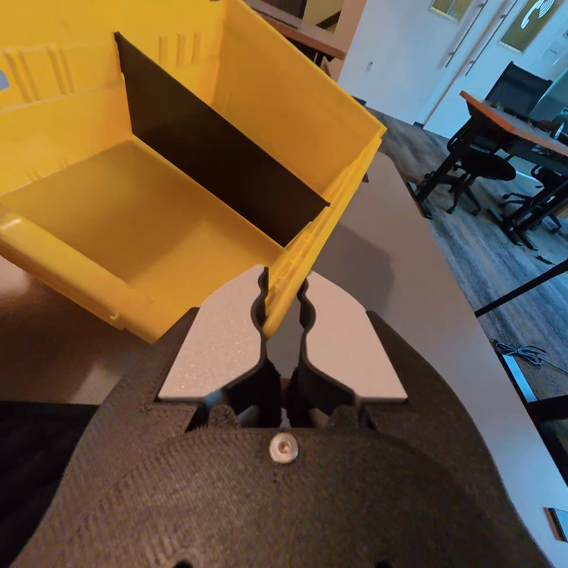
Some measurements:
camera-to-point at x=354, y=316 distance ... 9 centimeters
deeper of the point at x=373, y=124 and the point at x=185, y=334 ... the point at x=373, y=124
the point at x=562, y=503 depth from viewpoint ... 19 centimeters
